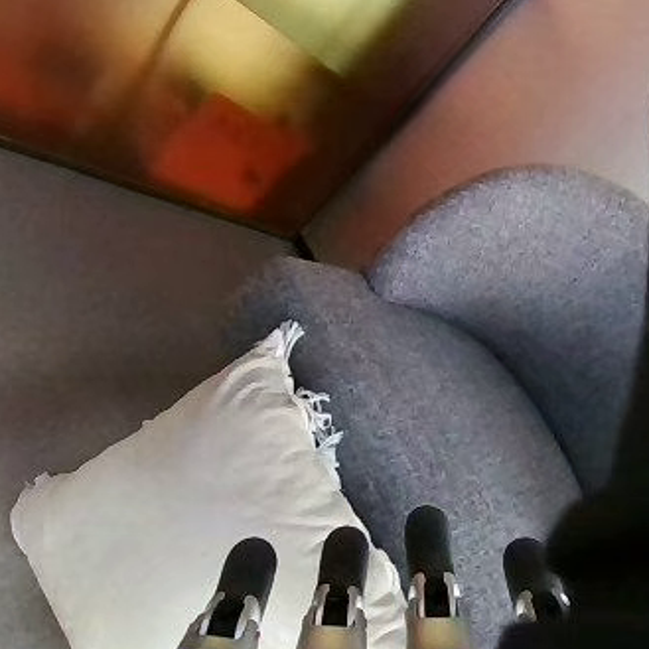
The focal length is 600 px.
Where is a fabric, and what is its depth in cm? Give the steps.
Position in the image: (125, 539)
Edge pixels: (57, 617), (338, 491)
Apparent size = sqrt((338 - 57)^2 + (617 - 491)^2) = 308 px
True size: about 30.8 cm
Distance = focal length * true size / apparent size = 600 * 30.8 / 308 = 60.0 cm
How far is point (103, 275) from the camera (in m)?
1.01
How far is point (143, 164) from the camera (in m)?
1.20
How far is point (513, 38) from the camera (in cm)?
128.3
